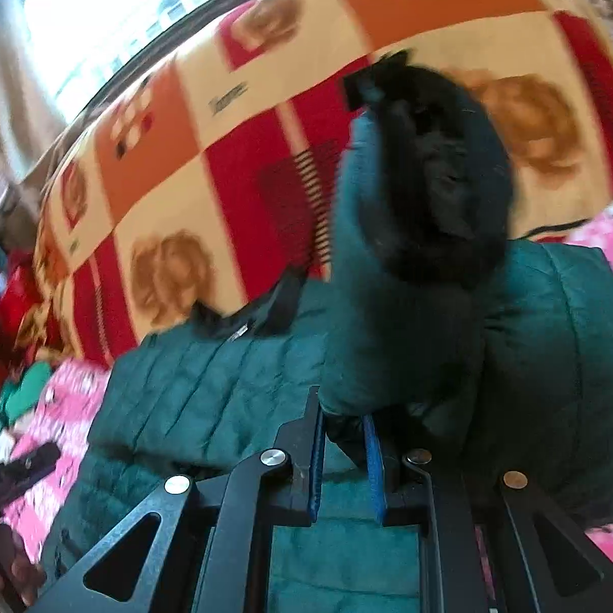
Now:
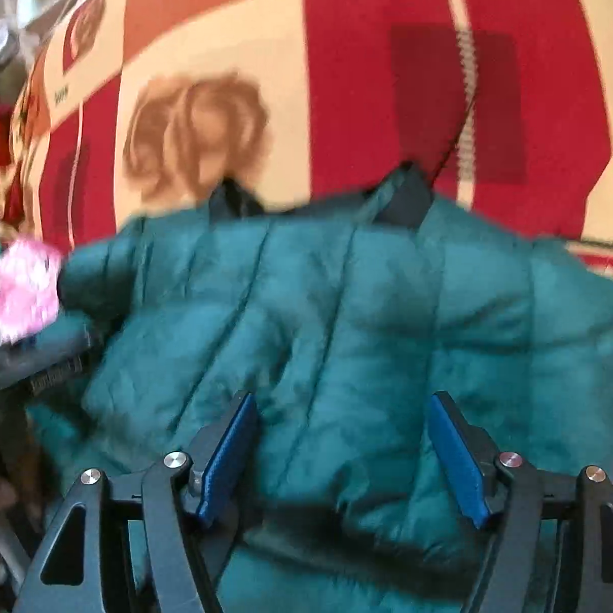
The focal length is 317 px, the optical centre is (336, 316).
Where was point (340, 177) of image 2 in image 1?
[258, 286]
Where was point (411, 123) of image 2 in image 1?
[287, 237]
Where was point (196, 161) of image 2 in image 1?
[178, 293]
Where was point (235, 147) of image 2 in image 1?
[197, 280]
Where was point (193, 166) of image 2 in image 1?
[177, 297]
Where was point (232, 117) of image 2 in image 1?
[191, 260]
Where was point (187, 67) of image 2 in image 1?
[156, 229]
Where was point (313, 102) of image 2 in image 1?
[231, 241]
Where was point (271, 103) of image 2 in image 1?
[208, 247]
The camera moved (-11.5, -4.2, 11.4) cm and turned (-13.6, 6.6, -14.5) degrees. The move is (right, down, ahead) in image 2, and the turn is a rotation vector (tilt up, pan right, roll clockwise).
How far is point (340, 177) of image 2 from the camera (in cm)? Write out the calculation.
In image 1: (258, 286)
Lens distortion: too large to triangulate
Estimated depth ≈ 22.5 cm
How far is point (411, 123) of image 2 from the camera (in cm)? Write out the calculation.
In image 1: (287, 237)
Lens distortion: too large to triangulate
Estimated depth ≈ 19.8 cm
